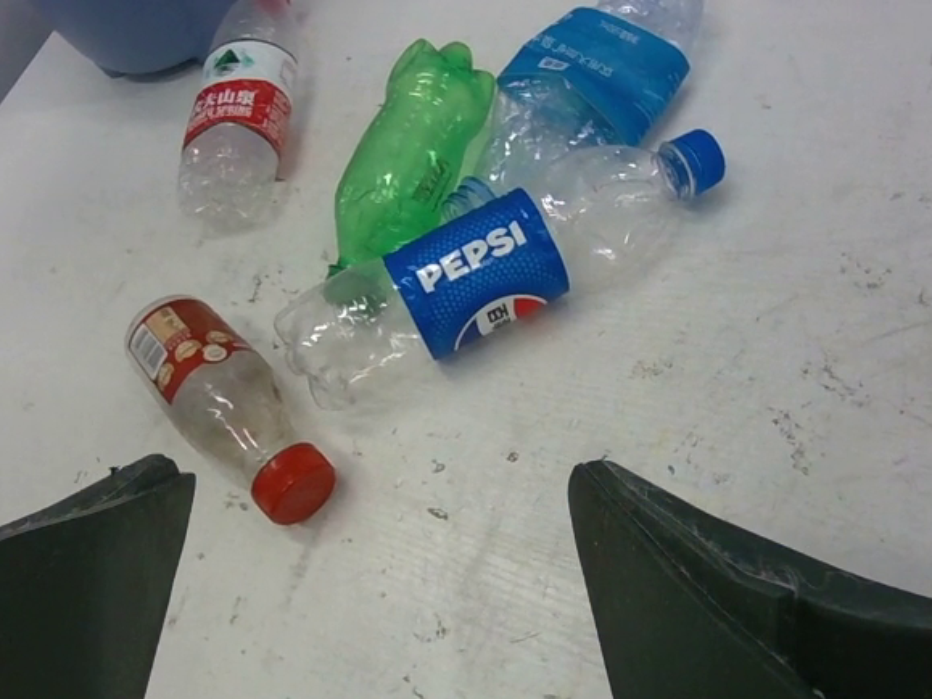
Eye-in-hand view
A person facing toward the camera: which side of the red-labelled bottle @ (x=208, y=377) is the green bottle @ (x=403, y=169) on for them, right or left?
Left.
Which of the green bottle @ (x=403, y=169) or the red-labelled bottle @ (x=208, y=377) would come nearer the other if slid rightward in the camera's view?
The red-labelled bottle.
